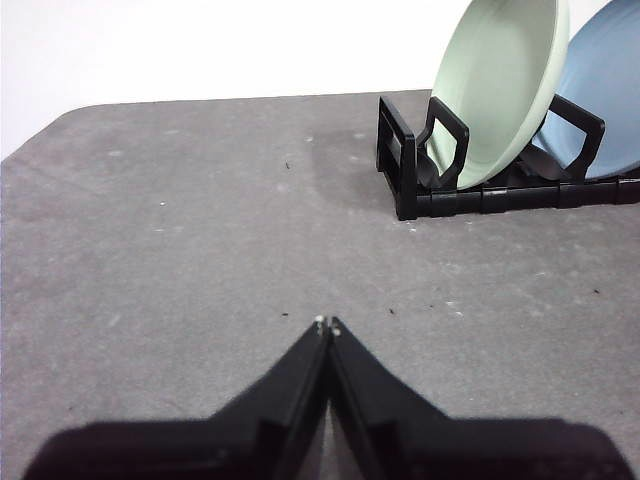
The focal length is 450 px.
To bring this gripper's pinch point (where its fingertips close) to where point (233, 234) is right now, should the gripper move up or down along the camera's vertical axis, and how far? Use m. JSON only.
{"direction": "up", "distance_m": 0.032}

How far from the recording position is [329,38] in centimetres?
70.6

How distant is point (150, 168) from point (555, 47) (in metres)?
0.410

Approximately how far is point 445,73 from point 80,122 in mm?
507

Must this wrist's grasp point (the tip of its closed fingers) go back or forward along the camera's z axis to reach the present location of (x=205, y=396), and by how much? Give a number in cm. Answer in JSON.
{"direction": "forward", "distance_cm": 12.0}

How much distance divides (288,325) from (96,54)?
1.999 feet

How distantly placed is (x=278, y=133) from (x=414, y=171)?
26.4 centimetres

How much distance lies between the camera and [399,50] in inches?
28.52

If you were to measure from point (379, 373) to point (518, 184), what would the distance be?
37.0cm

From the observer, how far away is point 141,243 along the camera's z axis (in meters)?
0.382

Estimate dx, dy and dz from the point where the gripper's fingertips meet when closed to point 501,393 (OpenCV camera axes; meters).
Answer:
(0.095, 0.057, 0.117)

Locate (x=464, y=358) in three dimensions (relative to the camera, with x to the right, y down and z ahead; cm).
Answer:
(8.2, 7.0, 27.2)

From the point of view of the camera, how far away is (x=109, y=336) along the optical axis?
0.294 metres

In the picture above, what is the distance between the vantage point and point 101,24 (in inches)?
26.36

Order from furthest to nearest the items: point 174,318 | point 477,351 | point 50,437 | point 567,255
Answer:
1. point 567,255
2. point 174,318
3. point 477,351
4. point 50,437

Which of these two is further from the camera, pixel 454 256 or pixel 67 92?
pixel 67 92

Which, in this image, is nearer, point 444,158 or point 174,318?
point 174,318

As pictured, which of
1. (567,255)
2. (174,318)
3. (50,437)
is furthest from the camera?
(567,255)

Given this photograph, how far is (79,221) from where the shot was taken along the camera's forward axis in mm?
415

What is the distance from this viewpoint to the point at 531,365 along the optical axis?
0.871 ft

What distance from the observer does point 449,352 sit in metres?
0.276

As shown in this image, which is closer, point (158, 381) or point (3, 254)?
point (158, 381)

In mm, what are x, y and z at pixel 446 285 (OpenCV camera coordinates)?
(86, 32, 328)

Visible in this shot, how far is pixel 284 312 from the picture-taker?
309 millimetres

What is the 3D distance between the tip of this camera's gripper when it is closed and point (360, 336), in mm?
161

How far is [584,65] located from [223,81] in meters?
0.506

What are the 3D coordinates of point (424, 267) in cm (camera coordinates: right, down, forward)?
(7.4, 2.0, 34.7)
